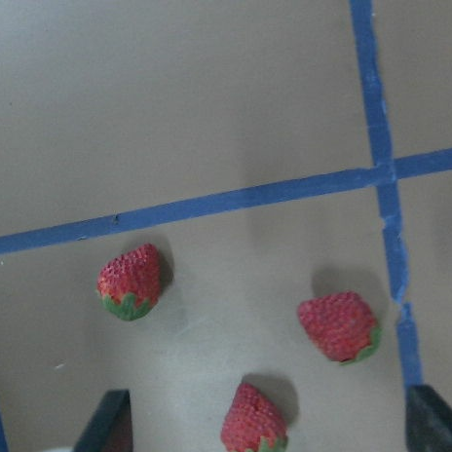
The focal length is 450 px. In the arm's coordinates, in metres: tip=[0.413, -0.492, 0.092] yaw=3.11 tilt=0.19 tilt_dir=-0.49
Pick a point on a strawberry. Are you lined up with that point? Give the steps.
Strawberry: pixel (254, 426)
Where the gripper would land: (280, 344)
Error right in the image ≈ -0.011 m
Error up in the image ≈ -0.033 m
Image right, in the arm's axes = (cos(yaw), sin(yaw)) = (cos(3.11), sin(3.11)) = (-1.000, 0.032)
Image up, in the arm's axes = (-sin(yaw), cos(yaw)) = (-0.032, -1.000)
Move = error right × image right + error up × image up = -0.011 × (-1.000, 0.032) + (-0.033) × (-0.032, -1.000) = (0.012, 0.033) m
Goal = tip + move = (0.413, -0.492) + (0.012, 0.033) = (0.425, -0.459) m
Length of the move = √(0.012² + 0.033²) = 0.035 m
Lined up (within 0.02 m)? 0.035 ≥ 0.02, so no
